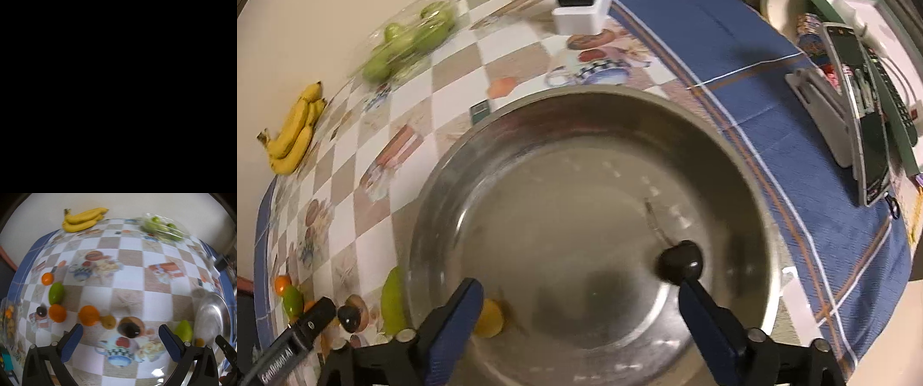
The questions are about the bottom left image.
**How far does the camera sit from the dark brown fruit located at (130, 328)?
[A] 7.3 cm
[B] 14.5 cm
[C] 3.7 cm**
B

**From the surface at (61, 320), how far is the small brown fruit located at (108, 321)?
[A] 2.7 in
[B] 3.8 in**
B

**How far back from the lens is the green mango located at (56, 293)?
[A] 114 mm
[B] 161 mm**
B

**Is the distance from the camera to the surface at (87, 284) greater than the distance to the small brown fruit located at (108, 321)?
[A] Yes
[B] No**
A

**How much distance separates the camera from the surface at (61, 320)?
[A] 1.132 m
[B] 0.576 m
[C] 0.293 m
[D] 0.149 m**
D

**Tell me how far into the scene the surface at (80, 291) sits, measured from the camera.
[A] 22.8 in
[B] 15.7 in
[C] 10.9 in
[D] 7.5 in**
D

